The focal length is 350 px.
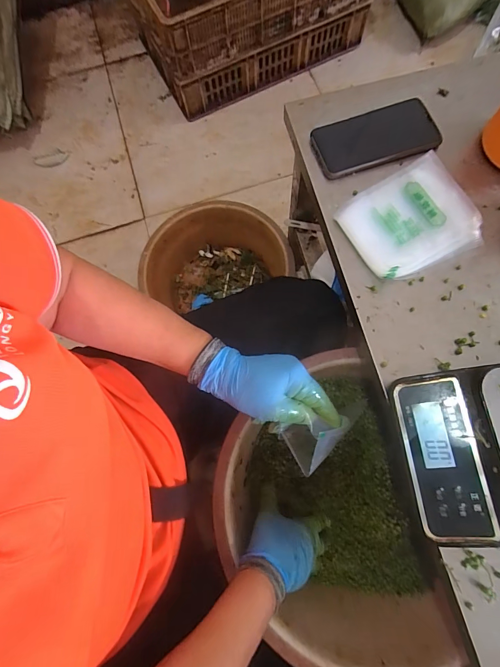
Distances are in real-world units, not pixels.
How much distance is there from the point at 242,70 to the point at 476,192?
877 mm

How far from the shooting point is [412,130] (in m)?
0.450

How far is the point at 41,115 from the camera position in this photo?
1.168m

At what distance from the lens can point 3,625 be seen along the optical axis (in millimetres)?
172

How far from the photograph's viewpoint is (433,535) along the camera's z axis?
1.032 ft

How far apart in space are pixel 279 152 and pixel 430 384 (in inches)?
36.65

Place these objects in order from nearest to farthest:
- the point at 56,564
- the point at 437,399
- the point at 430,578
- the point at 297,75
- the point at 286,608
1. the point at 56,564
2. the point at 437,399
3. the point at 286,608
4. the point at 430,578
5. the point at 297,75

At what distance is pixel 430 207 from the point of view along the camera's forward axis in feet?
1.360

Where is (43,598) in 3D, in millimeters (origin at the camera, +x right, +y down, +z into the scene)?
(-117, 150, 196)

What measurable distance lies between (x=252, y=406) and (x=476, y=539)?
22.7 centimetres

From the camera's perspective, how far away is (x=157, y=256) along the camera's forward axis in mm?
841

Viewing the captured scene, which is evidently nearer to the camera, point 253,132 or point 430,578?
point 430,578

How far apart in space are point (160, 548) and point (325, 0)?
4.195 feet

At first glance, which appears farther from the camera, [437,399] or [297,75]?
[297,75]

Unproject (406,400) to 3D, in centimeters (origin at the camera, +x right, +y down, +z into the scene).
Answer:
(15.6, 6.6, 34.6)

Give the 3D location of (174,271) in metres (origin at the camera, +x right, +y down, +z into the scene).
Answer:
(-0.197, -0.162, 0.903)

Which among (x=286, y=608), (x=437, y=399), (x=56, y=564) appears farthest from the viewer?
(x=286, y=608)

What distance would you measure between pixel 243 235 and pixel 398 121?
45.3 cm

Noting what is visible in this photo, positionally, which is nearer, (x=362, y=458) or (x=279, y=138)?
(x=362, y=458)

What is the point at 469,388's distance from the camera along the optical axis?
1.067 feet

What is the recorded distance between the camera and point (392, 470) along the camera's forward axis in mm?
458

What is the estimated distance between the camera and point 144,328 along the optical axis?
13.67 inches

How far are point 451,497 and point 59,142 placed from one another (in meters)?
1.342
